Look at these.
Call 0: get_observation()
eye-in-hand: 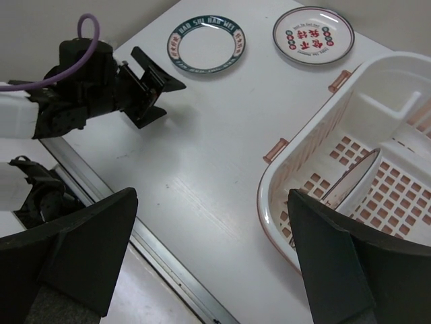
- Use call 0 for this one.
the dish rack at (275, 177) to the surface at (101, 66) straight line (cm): 30.0
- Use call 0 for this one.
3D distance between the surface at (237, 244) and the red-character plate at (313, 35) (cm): 54.8
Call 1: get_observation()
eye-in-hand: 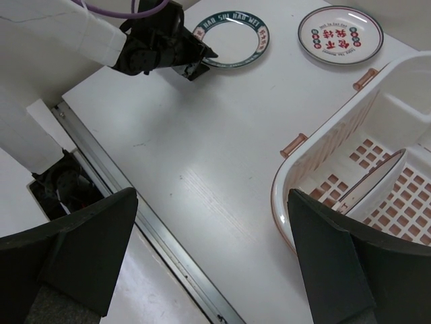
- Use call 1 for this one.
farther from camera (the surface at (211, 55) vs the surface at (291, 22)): surface at (291, 22)
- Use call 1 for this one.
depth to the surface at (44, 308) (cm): 7.5
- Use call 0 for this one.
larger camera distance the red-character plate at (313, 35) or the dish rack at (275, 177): red-character plate
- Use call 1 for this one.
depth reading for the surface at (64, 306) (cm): 8.3
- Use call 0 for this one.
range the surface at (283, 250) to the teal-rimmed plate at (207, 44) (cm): 55.7
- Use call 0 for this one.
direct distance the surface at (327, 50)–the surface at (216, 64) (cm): 27.6
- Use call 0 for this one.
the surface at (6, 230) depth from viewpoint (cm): 52.5
